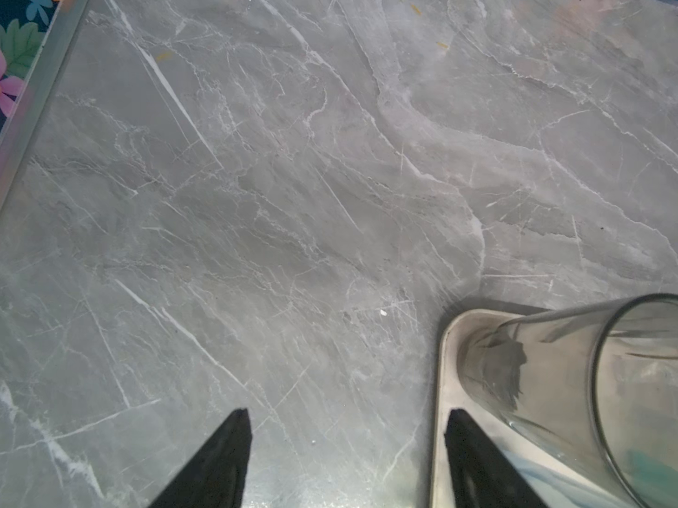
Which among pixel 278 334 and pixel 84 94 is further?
pixel 84 94

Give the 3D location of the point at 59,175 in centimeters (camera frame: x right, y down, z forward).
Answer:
(-22.2, -5.9, 25.8)

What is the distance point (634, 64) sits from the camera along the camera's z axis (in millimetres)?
335

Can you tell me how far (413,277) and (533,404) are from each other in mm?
129

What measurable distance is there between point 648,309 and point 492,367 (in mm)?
85

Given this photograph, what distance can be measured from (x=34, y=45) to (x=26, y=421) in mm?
335

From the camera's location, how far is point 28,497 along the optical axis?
215 millimetres

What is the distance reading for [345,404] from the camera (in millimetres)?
242

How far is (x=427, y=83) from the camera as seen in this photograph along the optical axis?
1.002ft

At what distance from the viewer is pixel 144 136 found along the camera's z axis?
270mm

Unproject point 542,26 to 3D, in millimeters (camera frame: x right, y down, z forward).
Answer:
(225, -236, 333)

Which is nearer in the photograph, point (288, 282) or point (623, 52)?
point (288, 282)

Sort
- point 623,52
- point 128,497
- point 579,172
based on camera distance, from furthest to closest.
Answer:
point 623,52, point 579,172, point 128,497

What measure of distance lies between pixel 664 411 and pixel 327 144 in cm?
27.6

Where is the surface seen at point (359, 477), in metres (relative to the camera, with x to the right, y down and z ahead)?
(0.016, 0.154, 0.233)

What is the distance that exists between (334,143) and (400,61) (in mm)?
112

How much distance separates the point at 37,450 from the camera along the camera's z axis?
0.724ft

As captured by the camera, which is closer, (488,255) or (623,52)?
(488,255)

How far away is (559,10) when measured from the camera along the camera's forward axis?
340mm

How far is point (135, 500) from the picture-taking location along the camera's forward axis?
0.720ft

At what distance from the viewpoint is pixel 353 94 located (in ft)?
0.970

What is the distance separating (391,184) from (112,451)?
0.281m

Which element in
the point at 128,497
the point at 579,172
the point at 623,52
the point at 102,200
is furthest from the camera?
the point at 623,52
